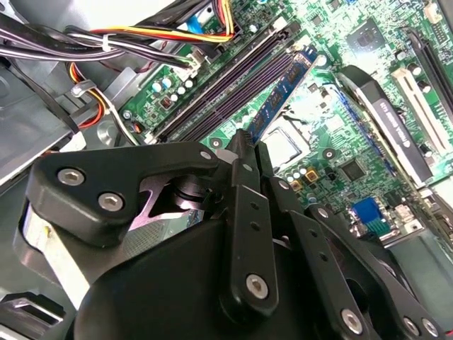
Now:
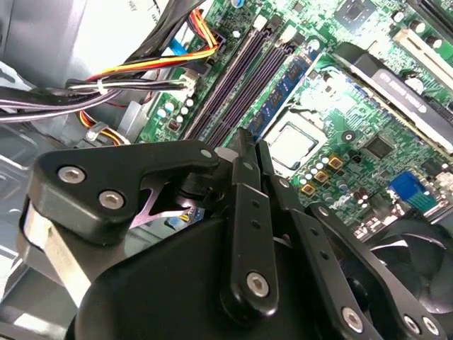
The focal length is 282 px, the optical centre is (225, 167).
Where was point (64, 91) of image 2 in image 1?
[62, 35]
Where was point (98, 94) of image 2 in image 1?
[100, 50]
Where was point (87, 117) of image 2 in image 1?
[76, 71]
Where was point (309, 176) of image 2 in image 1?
hidden
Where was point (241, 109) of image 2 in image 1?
[237, 103]
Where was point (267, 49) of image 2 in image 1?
[278, 52]
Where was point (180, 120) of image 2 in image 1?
[175, 99]
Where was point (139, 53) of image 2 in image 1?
[156, 19]
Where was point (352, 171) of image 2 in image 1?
[324, 186]
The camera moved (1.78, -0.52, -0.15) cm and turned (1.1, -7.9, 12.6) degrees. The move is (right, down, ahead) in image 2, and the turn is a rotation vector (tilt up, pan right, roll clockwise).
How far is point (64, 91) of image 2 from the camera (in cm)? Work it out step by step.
In image 1: (62, 35)
Lens distortion: small
Without the rotation = (62, 35) rotated by (-1.1, 7.9, -12.6) degrees = (89, 82)
Parallax in x = 89 − 64 = 25 px
Pixels from centre = 89 − 225 = -136 px
Depth = (focal length × move right − pixels from centre × move ahead) / parallax = (282 × 1.78 − (-136) × (-0.15)) / 25 = (501.96 − 20.4) / 25 = 481.56 / 25 = 19.3 cm
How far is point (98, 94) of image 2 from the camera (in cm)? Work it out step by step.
In image 1: (100, 50)
Lens distortion: small
Without the rotation = (100, 50) rotated by (-1.1, 7.9, -12.6) degrees = (124, 86)
Parallax in x = 124 − 98 = 26 px
Pixels from centre = 124 − 225 = -101 px
Depth = (focal length × move right − pixels from centre × move ahead) / parallax = (282 × 1.78 − (-101) × (-0.15)) / 26 = (501.96 − 15.15) / 26 = 486.81 / 26 = 18.7 cm
